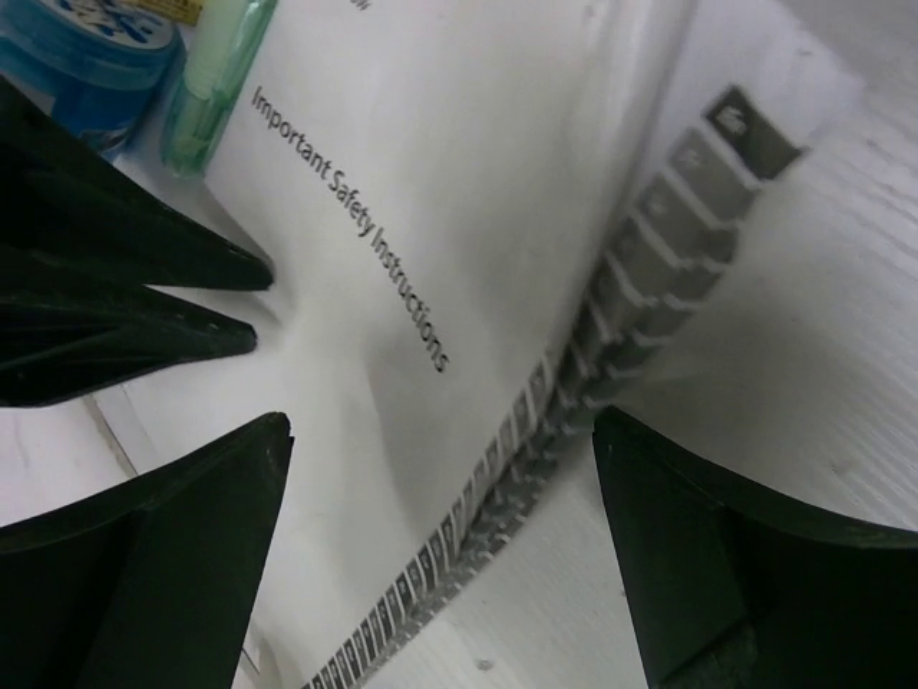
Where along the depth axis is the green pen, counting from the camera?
~0.204 m
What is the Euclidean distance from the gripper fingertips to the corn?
Corn not visible
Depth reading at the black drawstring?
No black drawstring visible
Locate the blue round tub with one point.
79,58
